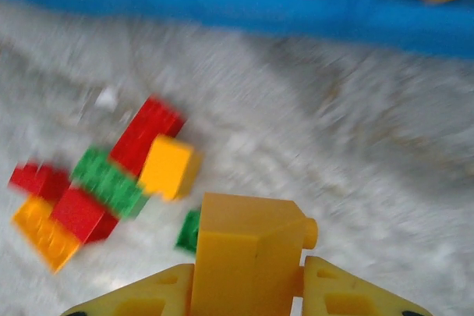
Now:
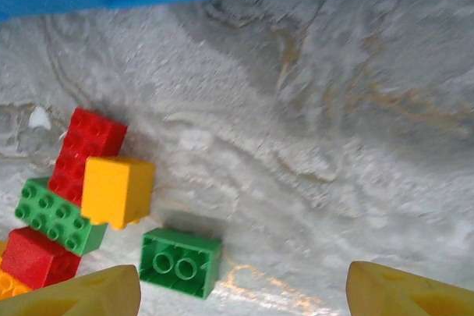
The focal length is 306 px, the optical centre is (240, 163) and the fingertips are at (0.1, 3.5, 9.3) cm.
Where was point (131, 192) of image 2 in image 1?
[186, 172]
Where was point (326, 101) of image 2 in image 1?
[354, 132]
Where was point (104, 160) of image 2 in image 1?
[169, 142]
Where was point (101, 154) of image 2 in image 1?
[166, 137]
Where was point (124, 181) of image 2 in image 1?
[183, 163]
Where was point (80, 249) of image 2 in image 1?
[125, 214]
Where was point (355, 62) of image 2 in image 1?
[381, 108]
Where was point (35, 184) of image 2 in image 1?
[94, 153]
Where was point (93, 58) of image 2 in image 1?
[168, 60]
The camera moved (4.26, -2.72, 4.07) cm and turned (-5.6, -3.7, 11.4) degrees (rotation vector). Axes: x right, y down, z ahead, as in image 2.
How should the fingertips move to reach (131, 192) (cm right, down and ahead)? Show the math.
Same point in image 1: (186, 172)
Lens distortion: small
Corrected for the turn = (186, 172) rotated by (5.6, 3.7, -11.4) degrees = (206, 151)
Parallax in x = 206 - 131 = 75 px
Pixels from centre = 206 - 240 = -34 px
Depth = (focal length × move right - pixels from centre × move ahead) / parallax = (306 × 4.26 - (-34) × 4.07) / 75 = (1303.56 - (-138.38)) / 75 = 1441.94 / 75 = 19.2 cm
Right of the camera = (x - centre x) × depth / focal length = (131 - 240) × 19.2 / 306 = -6.8 cm
Down from the camera = (y - centre y) × depth / focal length = (192 - 163) × 19.2 / 306 = 1.8 cm
Offset = (right, down, depth) - fingertips = (-6.8, 1.8, 19.2) - (0.1, 3.5, 9.3) = (-6.9, -1.7, 9.9) cm
Would closing now pinch that exact spot? no
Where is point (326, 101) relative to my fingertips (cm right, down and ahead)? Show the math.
Same point in image 1: (354, 132)
Lens distortion: small
Corrected for the turn = (354, 132) rotated by (5.6, 3.7, -11.4) degrees = (367, 75)
Parallax in x = 367 - 326 = 41 px
Pixels from centre = 367 - 240 = 127 px
Depth = (focal length × move right - pixels from centre × move ahead) / parallax = (306 × 4.26 - 127 × 4.07) / 41 = (1303.56 - 516.89) / 41 = 786.67 / 41 = 19.2 cm
Right of the camera = (x - centre x) × depth / focal length = (326 - 240) × 19.2 / 306 = 5.4 cm
Down from the camera = (y - centre y) × depth / focal length = (101 - 163) × 19.2 / 306 = -3.9 cm
Offset = (right, down, depth) - fingertips = (5.4, -3.9, 19.2) - (0.1, 3.5, 9.3) = (5.3, -7.4, 9.9) cm
Would closing now pinch that exact spot? no
